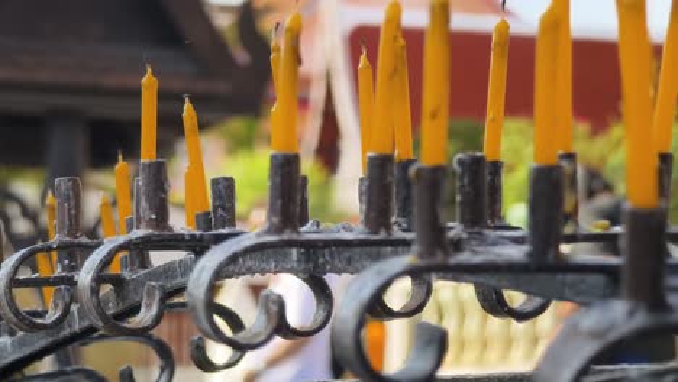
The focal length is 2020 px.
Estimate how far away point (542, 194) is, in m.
0.800
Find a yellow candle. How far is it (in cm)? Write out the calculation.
Pixel: (546, 88)
Edges: (543, 164), (551, 6)
Apparent span = √((551 − 543)² + (164 − 6)²) = 158 px
True span ≈ 6.3 cm
Depth = focal length × true span / apparent span = 2020 × 6.3 / 158 = 80.5 cm
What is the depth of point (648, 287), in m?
0.756
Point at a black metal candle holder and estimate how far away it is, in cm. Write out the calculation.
Pixel: (283, 194)
Edges: (280, 233), (286, 154)
Apparent span = √((286 − 280)² + (233 − 154)²) = 79 px
True span ≈ 3.4 cm
Depth = focal length × true span / apparent span = 2020 × 3.4 / 79 = 86.9 cm
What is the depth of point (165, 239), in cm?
98.4
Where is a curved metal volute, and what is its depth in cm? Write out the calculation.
Pixel: (96, 304)
Edges: (86, 262), (149, 329)
Apparent span = √((149 − 86)² + (329 − 262)²) = 92 px
True span ≈ 4.6 cm
Depth = focal length × true span / apparent span = 2020 × 4.6 / 92 = 101.0 cm
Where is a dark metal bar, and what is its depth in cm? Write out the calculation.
Pixel: (645, 256)
Edges: (643, 210), (648, 307)
Apparent span = √((648 − 643)² + (307 − 210)²) = 97 px
True span ≈ 3.7 cm
Depth = focal length × true span / apparent span = 2020 × 3.7 / 97 = 77.1 cm
